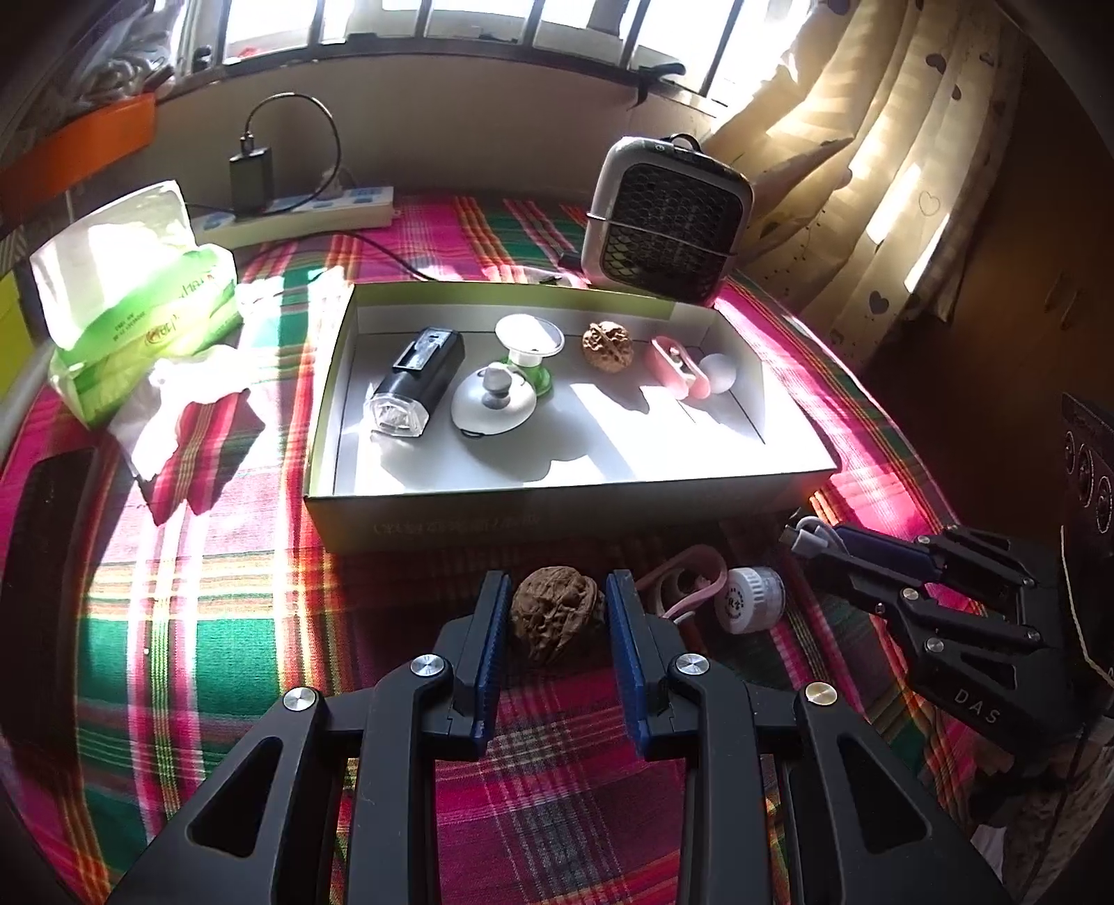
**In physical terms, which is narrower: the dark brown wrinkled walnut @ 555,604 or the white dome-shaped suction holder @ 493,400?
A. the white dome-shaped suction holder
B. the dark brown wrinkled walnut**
B

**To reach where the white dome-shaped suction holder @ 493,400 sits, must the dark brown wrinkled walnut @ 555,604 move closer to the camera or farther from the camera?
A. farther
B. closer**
A

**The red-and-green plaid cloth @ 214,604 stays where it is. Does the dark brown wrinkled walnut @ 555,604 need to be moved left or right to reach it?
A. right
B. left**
B

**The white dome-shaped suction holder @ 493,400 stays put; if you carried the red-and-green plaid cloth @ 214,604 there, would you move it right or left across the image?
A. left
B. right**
B

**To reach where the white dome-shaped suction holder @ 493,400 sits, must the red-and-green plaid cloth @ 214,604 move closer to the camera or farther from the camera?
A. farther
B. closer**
A

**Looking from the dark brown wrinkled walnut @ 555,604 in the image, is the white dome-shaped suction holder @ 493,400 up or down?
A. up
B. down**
A

